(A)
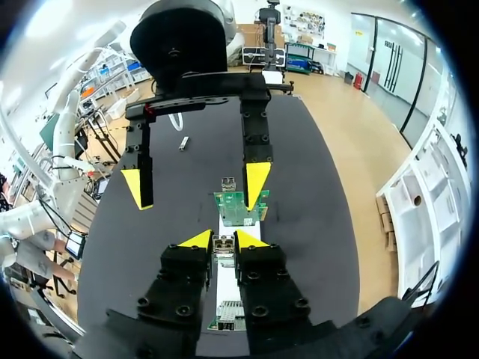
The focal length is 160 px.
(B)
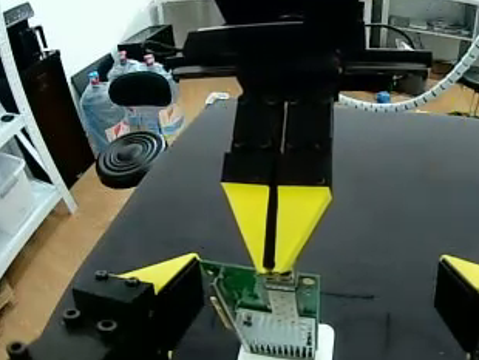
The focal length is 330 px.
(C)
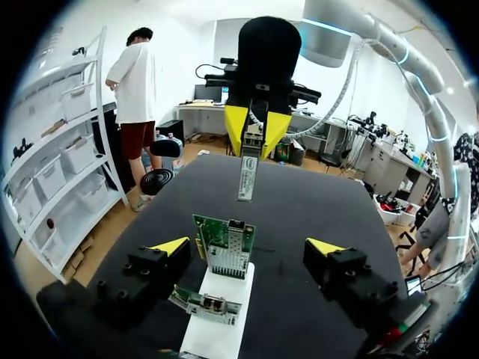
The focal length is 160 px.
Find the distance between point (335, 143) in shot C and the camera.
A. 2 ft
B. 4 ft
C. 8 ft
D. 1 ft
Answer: C. 8 ft
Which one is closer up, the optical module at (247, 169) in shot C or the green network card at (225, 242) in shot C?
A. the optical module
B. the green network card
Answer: A. the optical module
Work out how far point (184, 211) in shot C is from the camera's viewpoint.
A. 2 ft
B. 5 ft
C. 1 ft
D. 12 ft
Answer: C. 1 ft
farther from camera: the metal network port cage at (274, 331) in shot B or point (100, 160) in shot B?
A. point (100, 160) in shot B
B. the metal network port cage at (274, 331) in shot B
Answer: A. point (100, 160) in shot B
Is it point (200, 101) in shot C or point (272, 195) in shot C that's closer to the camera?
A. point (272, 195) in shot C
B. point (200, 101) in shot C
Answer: A. point (272, 195) in shot C
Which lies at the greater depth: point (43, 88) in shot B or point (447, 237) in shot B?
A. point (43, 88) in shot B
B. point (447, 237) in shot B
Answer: A. point (43, 88) in shot B
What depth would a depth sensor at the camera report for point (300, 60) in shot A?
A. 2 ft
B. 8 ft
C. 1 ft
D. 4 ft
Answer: B. 8 ft
